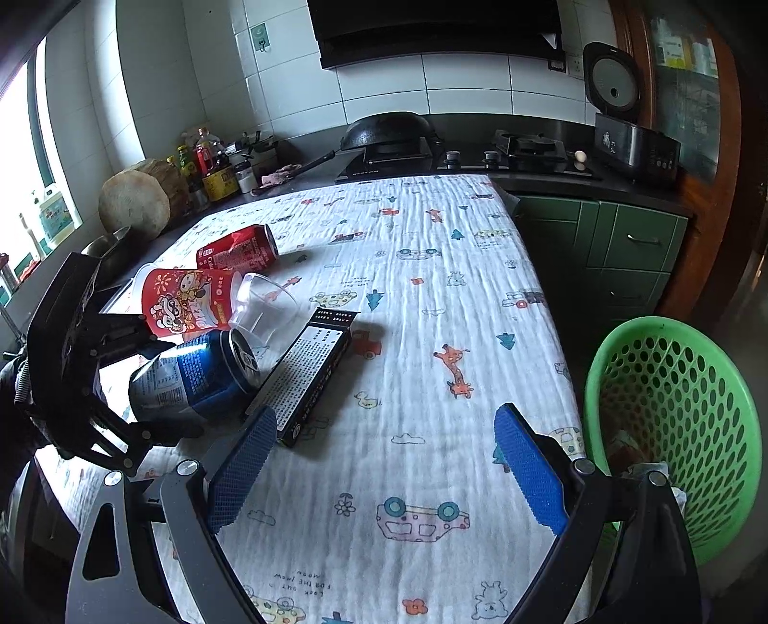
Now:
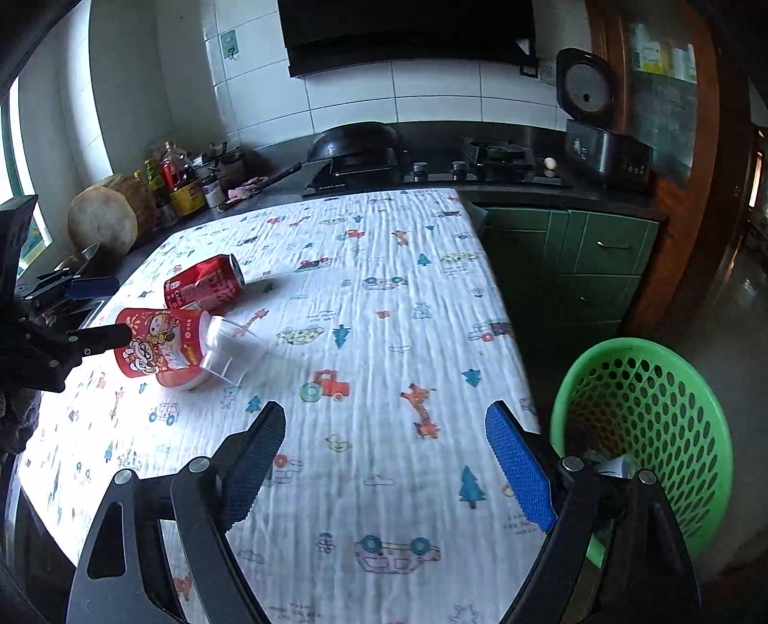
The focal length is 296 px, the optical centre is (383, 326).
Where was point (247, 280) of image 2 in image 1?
[281, 251]
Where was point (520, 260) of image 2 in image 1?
[551, 250]
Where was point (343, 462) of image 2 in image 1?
[371, 420]
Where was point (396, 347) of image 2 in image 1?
[430, 310]
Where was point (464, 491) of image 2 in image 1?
[498, 453]
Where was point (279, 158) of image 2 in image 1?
[312, 147]
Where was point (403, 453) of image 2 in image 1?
[434, 411]
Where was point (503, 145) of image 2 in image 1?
[534, 137]
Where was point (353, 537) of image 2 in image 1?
[376, 499]
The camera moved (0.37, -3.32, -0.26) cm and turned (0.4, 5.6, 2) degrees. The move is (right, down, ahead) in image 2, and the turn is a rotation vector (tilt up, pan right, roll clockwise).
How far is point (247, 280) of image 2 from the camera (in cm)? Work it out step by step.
Match in image 1: (281, 251)
Lens distortion: too large to triangulate
Depth ≈ 40.1 cm
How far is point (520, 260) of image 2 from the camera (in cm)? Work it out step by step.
Match in image 1: (551, 250)
Lens distortion: too large to triangulate
Depth ≈ 73.1 cm
